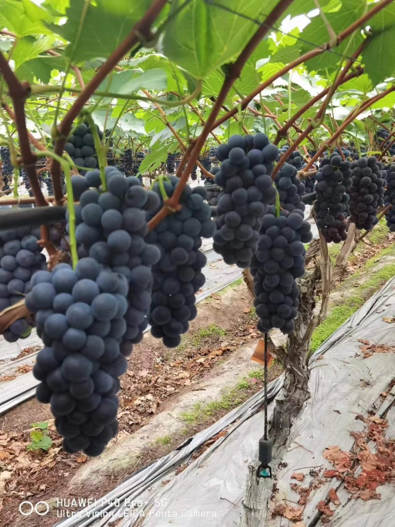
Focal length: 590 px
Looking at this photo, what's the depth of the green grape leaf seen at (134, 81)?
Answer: 86.1 centimetres.
